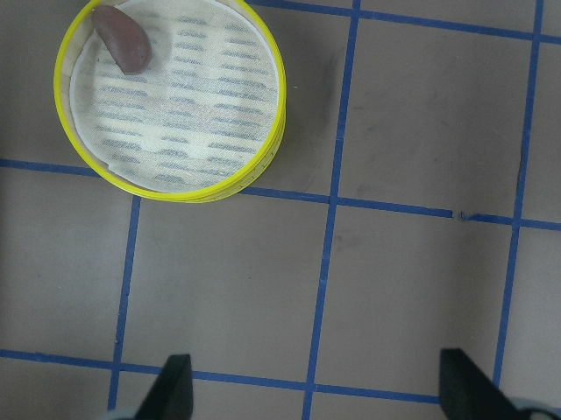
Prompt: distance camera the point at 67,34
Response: Depth: 401 millimetres.

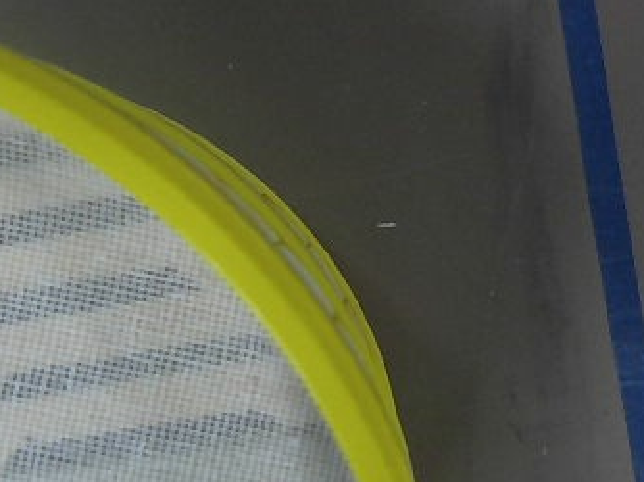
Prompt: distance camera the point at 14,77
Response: Depth: 126 millimetres.

